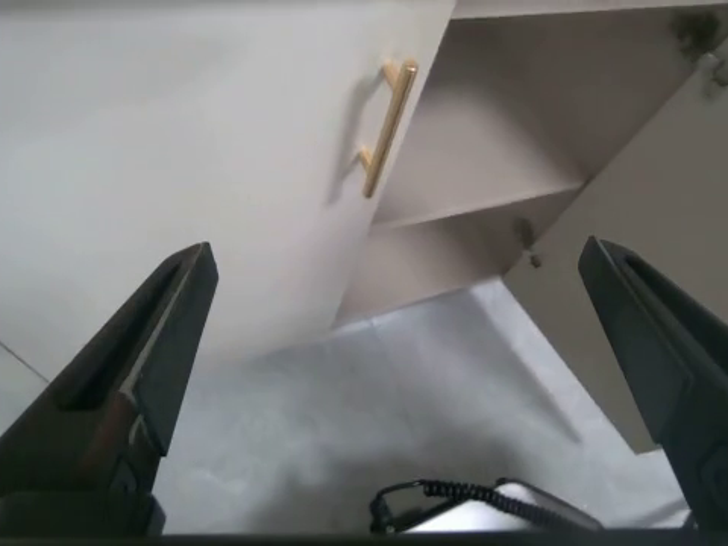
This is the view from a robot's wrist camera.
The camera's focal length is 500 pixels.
### What's the distance to pixel (x=390, y=114) from the camera position?
15.3 inches

### In three-dimensional space, how far apart are pixel (x=490, y=389) and pixel (x=590, y=323)?
9.6 inches

### Estimate the true distance between pixel (x=549, y=363) and pixel (x=645, y=26).
26.7 inches

### is the camera less than 20 inches away from pixel (x=590, y=323)
nope

